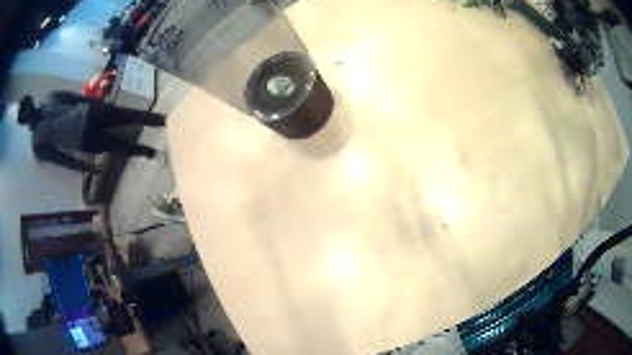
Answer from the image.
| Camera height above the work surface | 298 mm. |
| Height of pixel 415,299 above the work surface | 0 mm. |
